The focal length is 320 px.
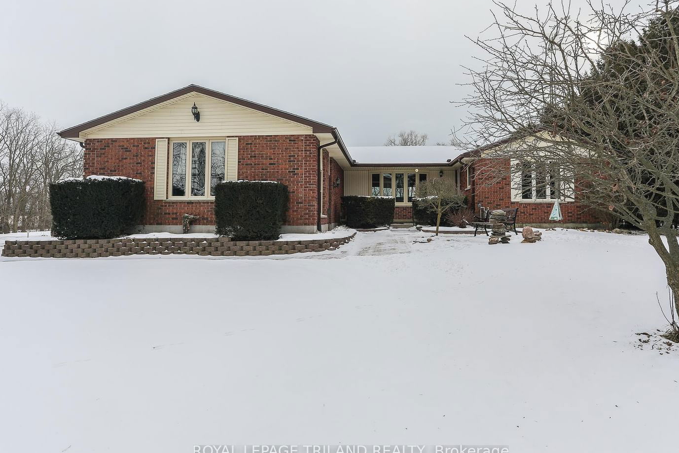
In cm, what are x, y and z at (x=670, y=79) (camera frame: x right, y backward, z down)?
(230, -211, -103)

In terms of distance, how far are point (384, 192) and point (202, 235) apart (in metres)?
10.4

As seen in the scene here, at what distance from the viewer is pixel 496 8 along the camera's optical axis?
9.93 ft

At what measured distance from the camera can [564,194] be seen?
3525 millimetres

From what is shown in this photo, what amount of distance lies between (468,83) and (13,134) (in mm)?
33507

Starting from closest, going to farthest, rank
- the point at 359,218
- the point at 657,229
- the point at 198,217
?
the point at 657,229 → the point at 198,217 → the point at 359,218

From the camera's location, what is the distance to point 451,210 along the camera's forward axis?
1359 cm

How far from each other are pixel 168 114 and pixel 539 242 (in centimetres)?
1060

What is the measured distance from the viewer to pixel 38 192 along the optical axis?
83.9 feet

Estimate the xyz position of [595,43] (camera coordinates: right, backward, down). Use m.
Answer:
(2.19, -2.61, -1.57)

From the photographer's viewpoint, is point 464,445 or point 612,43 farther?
point 612,43

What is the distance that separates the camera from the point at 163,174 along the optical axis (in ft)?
31.2

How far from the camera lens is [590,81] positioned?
248 centimetres

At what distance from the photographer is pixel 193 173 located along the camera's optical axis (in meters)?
9.57

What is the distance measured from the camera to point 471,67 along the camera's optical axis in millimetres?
3549

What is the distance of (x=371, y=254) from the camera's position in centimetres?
723

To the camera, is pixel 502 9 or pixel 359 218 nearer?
pixel 502 9

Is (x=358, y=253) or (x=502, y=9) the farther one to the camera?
(x=358, y=253)

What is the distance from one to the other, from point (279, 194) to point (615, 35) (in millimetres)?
6627

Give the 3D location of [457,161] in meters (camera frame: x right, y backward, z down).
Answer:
(5.34, -14.22, -2.97)

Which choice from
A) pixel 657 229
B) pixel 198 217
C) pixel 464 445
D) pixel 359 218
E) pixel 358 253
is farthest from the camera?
pixel 359 218

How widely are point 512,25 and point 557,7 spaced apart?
1.48 feet

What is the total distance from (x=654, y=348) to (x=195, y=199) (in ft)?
32.1
